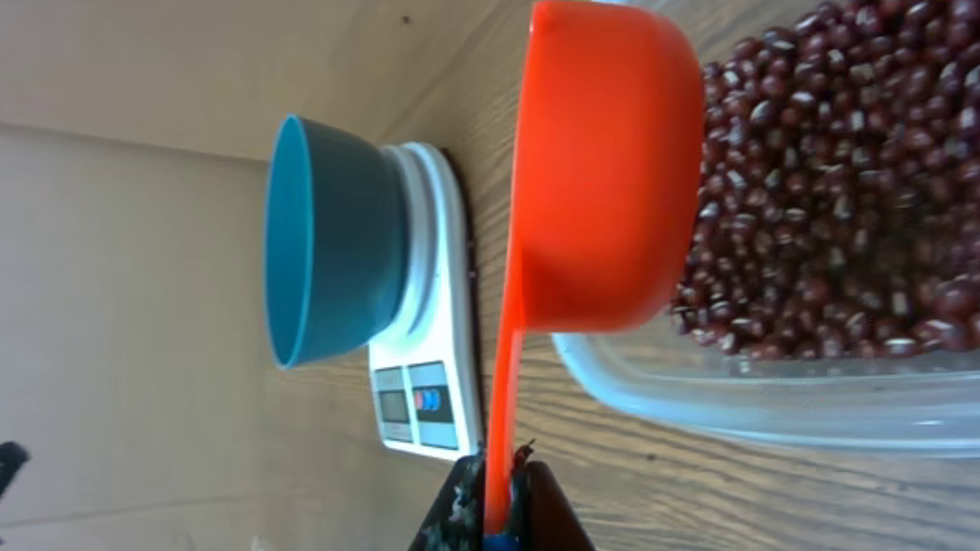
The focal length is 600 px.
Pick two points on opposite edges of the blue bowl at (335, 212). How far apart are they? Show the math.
Real size ~ 13.7 cm
Opposite edges: (336, 129), (336, 353)
Apparent size = 353 - 129 = 224 px
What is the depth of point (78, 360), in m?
0.95
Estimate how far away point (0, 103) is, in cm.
79.9
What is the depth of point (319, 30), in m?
0.69
